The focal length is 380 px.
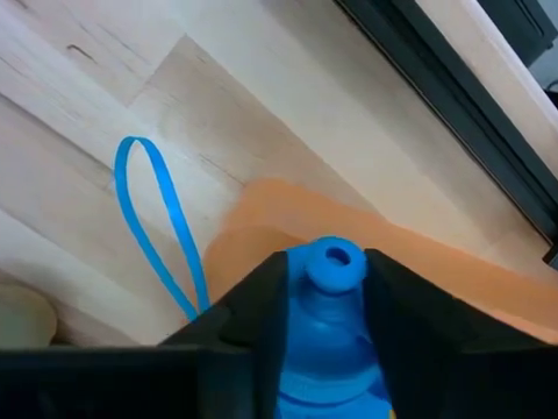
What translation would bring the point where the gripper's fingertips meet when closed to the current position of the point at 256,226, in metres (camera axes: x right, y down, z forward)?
(-0.028, -0.009, 0.096)

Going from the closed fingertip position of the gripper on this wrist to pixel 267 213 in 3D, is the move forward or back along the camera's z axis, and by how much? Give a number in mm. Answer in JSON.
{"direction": "forward", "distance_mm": 93}

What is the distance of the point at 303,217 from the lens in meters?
0.203

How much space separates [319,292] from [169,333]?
168 millimetres

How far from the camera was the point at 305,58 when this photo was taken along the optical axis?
17.2 cm

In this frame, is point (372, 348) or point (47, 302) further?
point (47, 302)

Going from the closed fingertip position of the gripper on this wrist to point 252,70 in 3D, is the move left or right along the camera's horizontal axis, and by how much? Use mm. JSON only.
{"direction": "left", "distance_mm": 28}

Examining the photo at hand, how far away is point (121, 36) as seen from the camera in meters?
0.169

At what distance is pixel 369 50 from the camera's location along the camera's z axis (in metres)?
0.170

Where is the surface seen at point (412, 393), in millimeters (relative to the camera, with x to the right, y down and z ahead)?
(27, 37, 74)

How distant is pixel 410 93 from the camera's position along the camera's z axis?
0.178 meters

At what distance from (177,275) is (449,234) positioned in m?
0.155

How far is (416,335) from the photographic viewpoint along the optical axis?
2.78 inches

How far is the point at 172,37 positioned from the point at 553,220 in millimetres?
202

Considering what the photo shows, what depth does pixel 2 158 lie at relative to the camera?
0.192 metres

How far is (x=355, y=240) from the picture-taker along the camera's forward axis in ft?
0.681

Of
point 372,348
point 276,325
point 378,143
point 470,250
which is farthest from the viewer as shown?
point 470,250

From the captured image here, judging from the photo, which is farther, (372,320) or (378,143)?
(378,143)

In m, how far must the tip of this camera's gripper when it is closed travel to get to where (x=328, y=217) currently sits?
0.096

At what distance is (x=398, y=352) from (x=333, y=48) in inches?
5.38

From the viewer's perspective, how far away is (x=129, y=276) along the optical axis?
219mm

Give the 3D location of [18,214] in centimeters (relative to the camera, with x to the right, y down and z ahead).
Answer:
(-13.6, 0.3, 20.4)

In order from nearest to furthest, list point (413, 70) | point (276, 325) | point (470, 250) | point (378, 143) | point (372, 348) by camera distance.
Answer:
point (276, 325) < point (372, 348) < point (413, 70) < point (378, 143) < point (470, 250)

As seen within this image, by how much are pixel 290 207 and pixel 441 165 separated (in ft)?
0.266

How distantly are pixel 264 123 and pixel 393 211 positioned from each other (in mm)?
83

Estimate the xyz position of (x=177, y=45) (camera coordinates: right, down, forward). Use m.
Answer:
(-0.045, -0.073, 0.170)

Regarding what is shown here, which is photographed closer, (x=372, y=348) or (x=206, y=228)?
(x=372, y=348)
